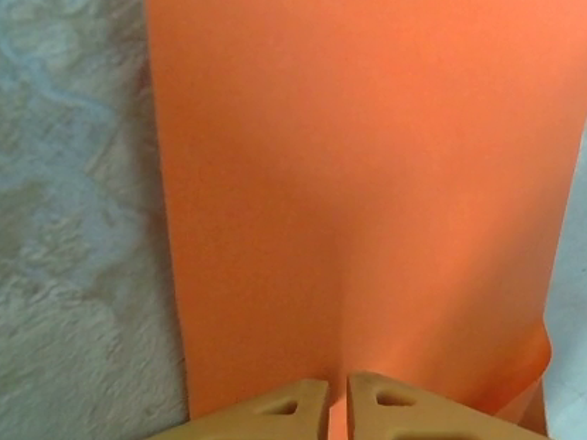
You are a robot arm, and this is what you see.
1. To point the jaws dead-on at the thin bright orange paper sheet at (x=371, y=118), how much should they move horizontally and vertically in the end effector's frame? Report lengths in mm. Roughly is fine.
right by 5 millimetres, up by 48 millimetres
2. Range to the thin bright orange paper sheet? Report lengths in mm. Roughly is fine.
75 millimetres
